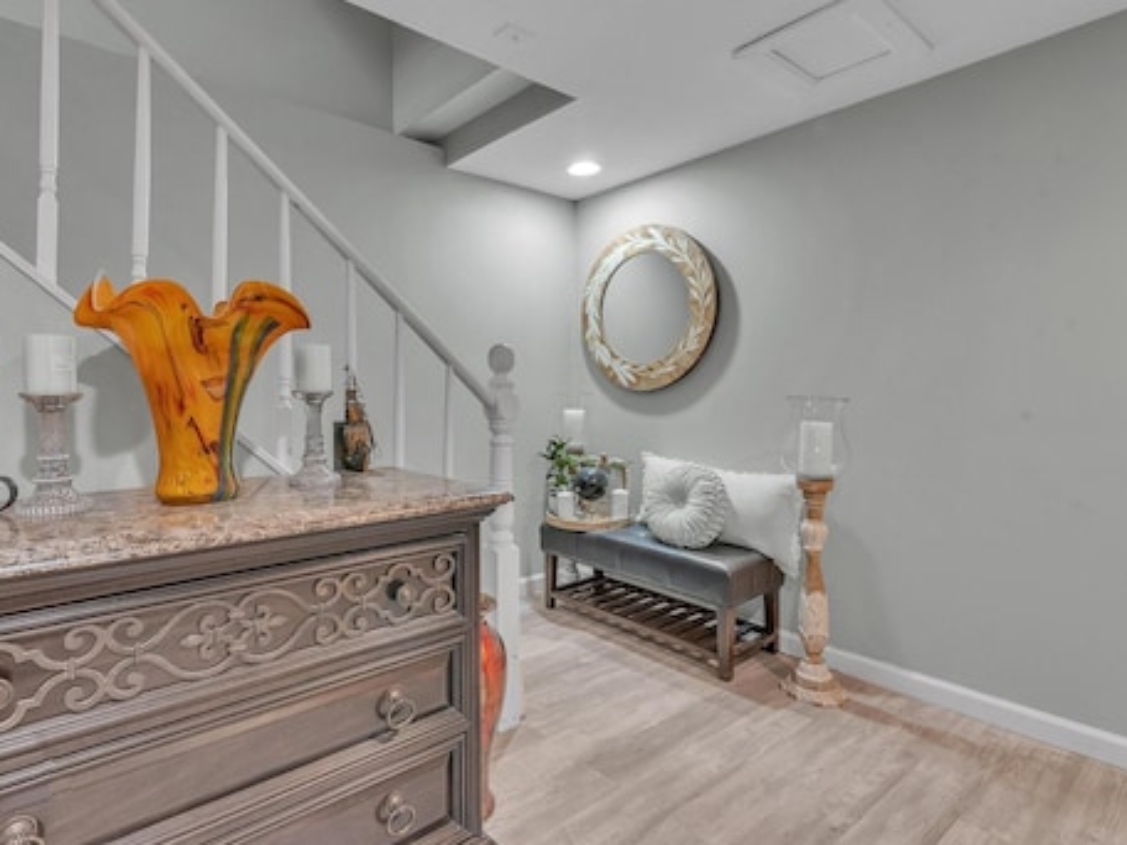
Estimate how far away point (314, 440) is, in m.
1.356
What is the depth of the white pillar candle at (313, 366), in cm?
137.3
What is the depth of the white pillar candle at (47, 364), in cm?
101.9
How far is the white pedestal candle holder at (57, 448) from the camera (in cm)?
104.3
